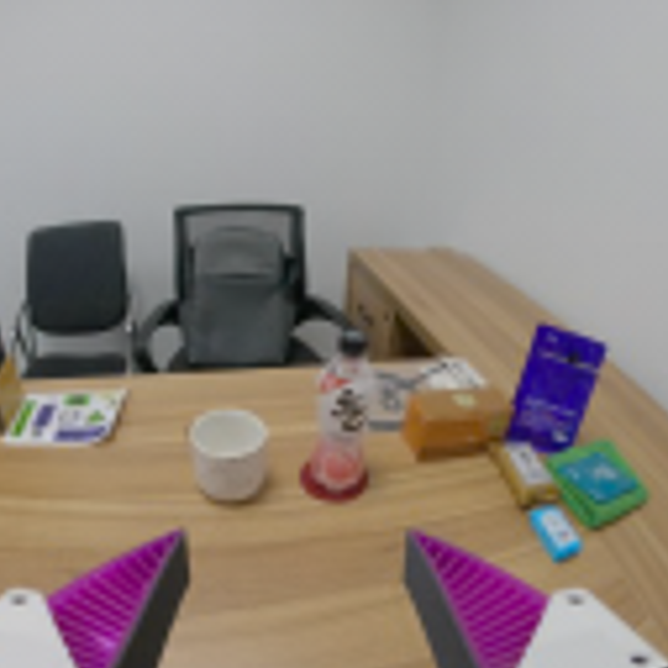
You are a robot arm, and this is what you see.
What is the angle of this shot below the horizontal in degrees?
26
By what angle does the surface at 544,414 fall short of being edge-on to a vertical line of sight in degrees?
23
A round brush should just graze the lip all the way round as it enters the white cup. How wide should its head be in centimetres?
8.3
